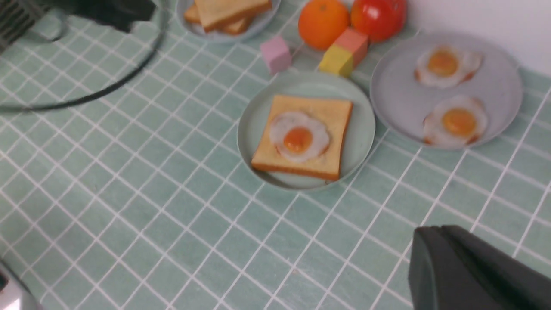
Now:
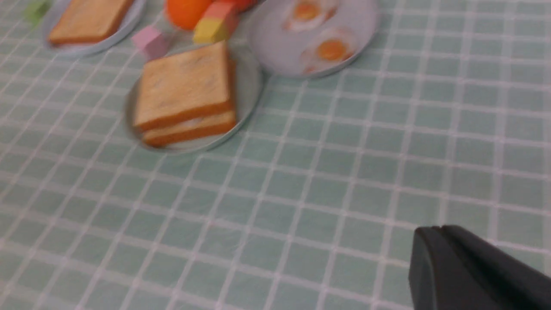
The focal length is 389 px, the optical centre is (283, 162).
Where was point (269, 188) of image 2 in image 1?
[354, 256]
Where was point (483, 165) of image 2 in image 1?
out of view
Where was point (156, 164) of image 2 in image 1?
[256, 188]
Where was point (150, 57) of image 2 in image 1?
[272, 72]
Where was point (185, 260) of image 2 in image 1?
[263, 297]
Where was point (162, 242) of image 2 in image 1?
[247, 271]
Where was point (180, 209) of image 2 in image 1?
[268, 244]
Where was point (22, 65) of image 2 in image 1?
[154, 33]
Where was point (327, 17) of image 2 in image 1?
[463, 79]
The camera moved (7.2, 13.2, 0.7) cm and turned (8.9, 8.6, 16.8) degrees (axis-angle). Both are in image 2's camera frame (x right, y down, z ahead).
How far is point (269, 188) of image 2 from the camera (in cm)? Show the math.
Same point in image 1: (354, 256)
Lens distortion: small
With the camera's turn undone = (354, 256) rotated by (-8.9, -8.6, -16.8) degrees = (331, 302)
Shift in y = 302 − 188 = 114 px
Pixels from centre = 302 − 162 = 140 px
Depth = (focal length × move down − pixels from centre × move ahead) / shift = (389 × 13.2 − 140 × 0.7) / 114 = (5134.8 − 98) / 114 = 5036.8 / 114 = 44.2 cm
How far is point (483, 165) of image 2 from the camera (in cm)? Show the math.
Same point in image 1: out of view, so can't triangulate
Depth by eye ≈ 41.6 cm
